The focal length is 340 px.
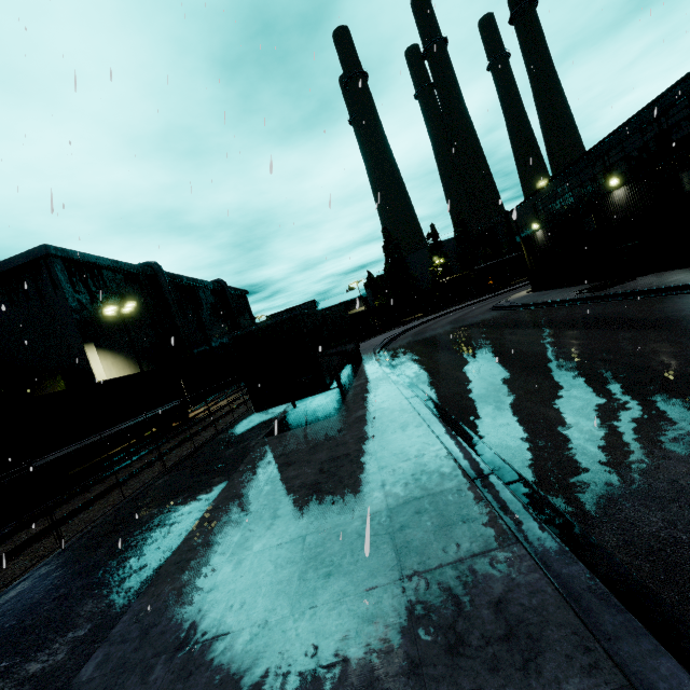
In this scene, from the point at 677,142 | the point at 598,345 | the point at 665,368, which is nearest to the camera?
the point at 665,368

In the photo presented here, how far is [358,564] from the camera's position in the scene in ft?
13.2

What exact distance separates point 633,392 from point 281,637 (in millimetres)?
7083

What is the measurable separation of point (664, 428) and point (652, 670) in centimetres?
411

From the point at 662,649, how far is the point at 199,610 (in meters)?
4.43

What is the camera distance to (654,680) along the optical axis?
2.09 metres

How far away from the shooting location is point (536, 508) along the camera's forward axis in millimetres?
4227

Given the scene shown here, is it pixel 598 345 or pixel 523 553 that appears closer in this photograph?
pixel 523 553

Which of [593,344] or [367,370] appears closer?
[593,344]

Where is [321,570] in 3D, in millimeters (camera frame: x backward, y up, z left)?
(-4121, -2698, 277)

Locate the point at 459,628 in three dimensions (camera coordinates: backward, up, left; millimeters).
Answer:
(-2854, -2341, -950)

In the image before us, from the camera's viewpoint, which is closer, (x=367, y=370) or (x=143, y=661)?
(x=143, y=661)

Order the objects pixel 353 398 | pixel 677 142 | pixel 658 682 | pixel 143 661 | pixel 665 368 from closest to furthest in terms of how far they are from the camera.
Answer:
1. pixel 658 682
2. pixel 143 661
3. pixel 665 368
4. pixel 353 398
5. pixel 677 142

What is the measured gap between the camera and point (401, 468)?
6055 millimetres

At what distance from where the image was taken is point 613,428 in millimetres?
5523

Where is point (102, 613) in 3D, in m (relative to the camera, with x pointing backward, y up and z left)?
(-5.54, -4.32, 3.88)

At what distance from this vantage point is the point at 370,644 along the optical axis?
9.78 ft

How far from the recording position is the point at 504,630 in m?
2.71

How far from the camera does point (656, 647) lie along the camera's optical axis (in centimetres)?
225

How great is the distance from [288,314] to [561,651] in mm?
10023

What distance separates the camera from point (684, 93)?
1457 centimetres

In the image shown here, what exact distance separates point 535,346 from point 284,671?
12559mm

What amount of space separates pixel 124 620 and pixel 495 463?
5.64 meters
